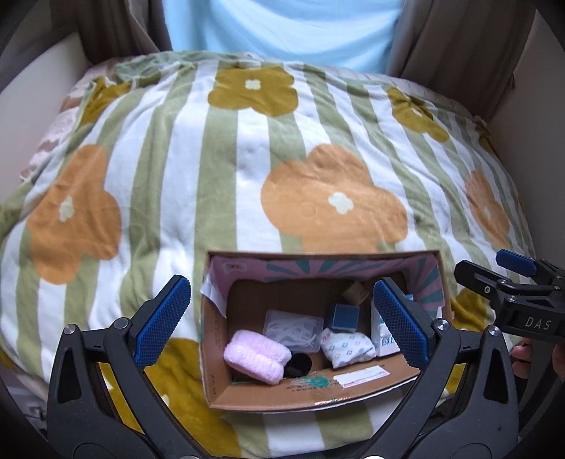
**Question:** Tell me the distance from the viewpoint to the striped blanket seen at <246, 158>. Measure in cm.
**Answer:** 41.5 cm

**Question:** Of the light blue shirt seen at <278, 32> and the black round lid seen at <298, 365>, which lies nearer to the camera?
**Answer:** the black round lid

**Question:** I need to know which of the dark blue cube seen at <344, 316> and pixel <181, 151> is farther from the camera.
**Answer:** pixel <181, 151>

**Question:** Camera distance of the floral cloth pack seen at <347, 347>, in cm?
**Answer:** 24.1 cm

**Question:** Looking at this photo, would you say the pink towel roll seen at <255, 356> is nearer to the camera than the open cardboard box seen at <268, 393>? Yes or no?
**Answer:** no

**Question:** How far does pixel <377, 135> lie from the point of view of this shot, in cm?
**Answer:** 53.1 cm

